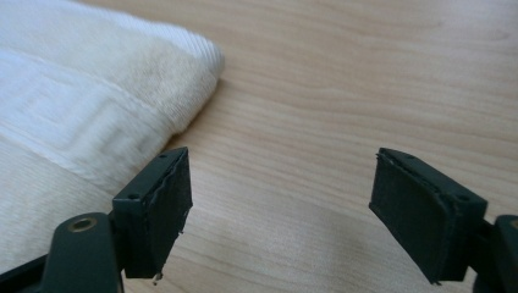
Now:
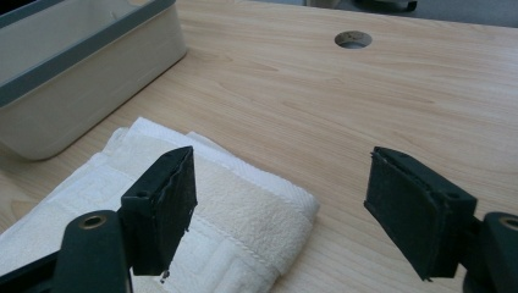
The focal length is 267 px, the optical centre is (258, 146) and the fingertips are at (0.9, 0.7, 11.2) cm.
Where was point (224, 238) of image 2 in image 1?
[95, 82]
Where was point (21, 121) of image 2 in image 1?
out of view
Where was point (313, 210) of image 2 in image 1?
[214, 61]
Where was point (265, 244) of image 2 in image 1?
[150, 88]
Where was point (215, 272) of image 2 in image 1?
[81, 115]
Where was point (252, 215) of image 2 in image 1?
[132, 57]
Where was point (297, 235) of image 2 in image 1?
[193, 81]
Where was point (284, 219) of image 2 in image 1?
[174, 63]
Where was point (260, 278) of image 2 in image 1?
[146, 127]
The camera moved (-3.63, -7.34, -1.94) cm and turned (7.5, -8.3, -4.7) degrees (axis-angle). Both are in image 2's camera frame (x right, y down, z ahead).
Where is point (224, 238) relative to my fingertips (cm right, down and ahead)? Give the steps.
Match in image 1: (95, 82)
Lens distortion: small
Without the rotation = (95, 82) rotated by (-7.5, 8.3, 4.7) degrees = (151, 111)
Disparity in y = 111 - 238 = -127 px
Pixels from centre = 111 - 146 = -35 px
Depth = (focal length * move down - pixels from centre * move ahead) / disparity = (267 * (-7.34) - (-35) * (-1.94)) / (-127) = (-1959.78 - 67.9) / (-127) = -2027.68 / (-127) = 16.0 cm
Right of the camera = (x - centre x) * depth / focal length = (224 - 258) * 16.0 / 267 = -2.0 cm
Down from the camera = (y - centre y) * depth / focal length = (238 - 146) * 16.0 / 267 = 5.5 cm
From the fingertips = (right, down, depth) - fingertips = (-2.0, 5.5, 16.0) - (0.9, 0.7, 11.2) = (-2.9, 4.8, 4.8) cm
If I closed now, would that point be between the fingertips? no
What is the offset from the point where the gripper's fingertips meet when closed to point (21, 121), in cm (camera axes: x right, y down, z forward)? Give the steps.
Match in image 1: out of view, so can't triangulate
Depth by eye: about 24.5 cm
Right of the camera: about -22.0 cm
Down from the camera: about -2.3 cm
From the fingertips = (right, down, depth) - fingertips = (-22.0, -2.3, 24.5) - (0.9, 0.7, 11.2) = (-22.9, -3.0, 13.3) cm
If I closed now, would that point be between the fingertips? no
